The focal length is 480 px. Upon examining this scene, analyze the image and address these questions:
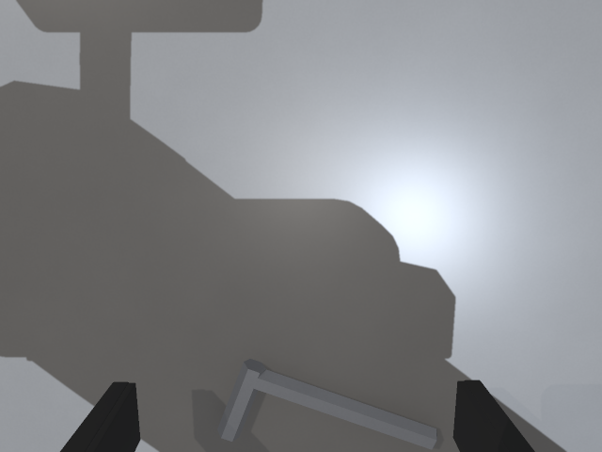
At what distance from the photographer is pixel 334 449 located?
0.631 ft

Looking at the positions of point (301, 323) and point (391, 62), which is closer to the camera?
point (391, 62)

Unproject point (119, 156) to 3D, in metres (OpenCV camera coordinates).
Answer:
(-0.063, -0.024, 0.167)

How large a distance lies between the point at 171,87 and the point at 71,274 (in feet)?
0.25

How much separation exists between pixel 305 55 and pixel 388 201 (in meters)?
0.06

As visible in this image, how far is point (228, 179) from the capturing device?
0.17 m

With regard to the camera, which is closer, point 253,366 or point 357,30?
point 357,30

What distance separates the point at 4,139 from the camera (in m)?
0.17

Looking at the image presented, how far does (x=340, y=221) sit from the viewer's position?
172 millimetres

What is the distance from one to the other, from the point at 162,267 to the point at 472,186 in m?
0.11

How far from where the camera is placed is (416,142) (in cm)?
16.6

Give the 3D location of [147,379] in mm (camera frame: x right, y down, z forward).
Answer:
(-59, 59, 186)

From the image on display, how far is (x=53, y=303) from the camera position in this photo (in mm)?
179

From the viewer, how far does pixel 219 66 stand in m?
0.16

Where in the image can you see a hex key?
(315, 399)

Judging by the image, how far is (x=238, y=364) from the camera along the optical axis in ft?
0.60

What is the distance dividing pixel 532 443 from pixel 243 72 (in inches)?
7.05
